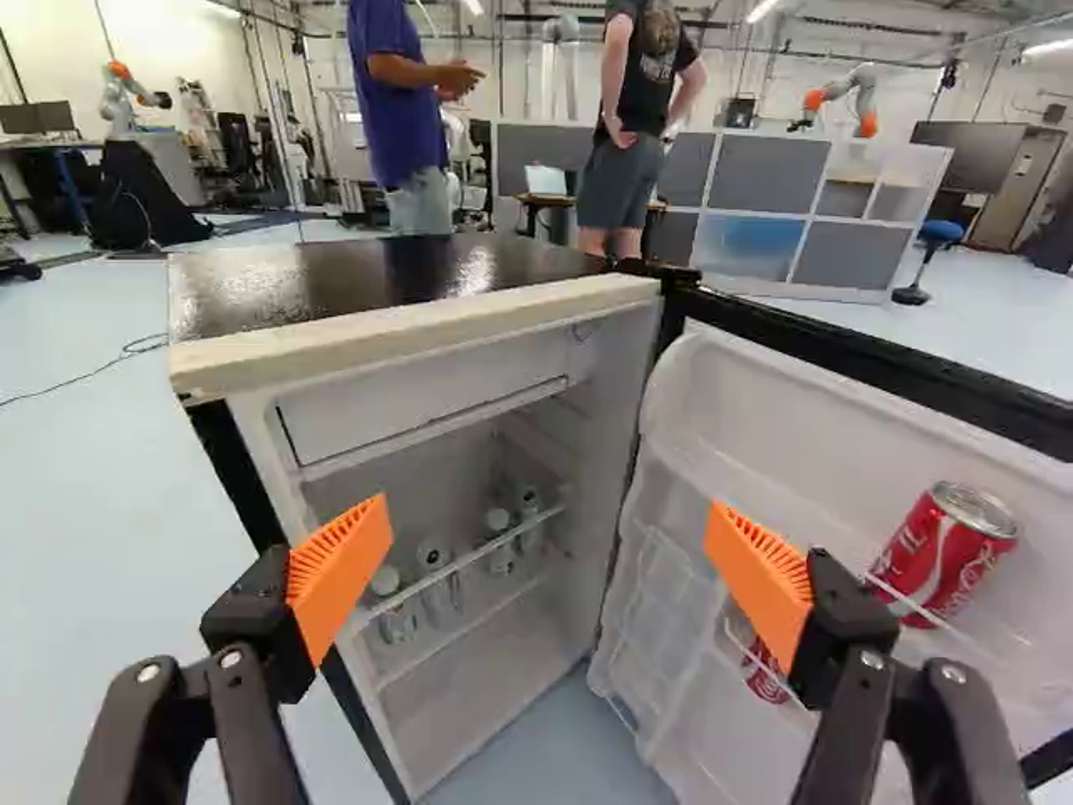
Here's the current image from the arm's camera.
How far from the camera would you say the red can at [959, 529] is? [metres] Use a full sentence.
The red can at [959, 529] has a depth from the camera of 0.26 metres.
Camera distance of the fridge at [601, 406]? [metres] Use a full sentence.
The depth of the fridge at [601, 406] is 0.60 metres.
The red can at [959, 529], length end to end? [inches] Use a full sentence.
In real life, the red can at [959, 529] is about 4 inches long.
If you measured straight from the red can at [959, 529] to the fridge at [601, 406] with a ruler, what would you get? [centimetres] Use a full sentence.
The Euclidean distance from the red can at [959, 529] to the fridge at [601, 406] measures 41 centimetres.
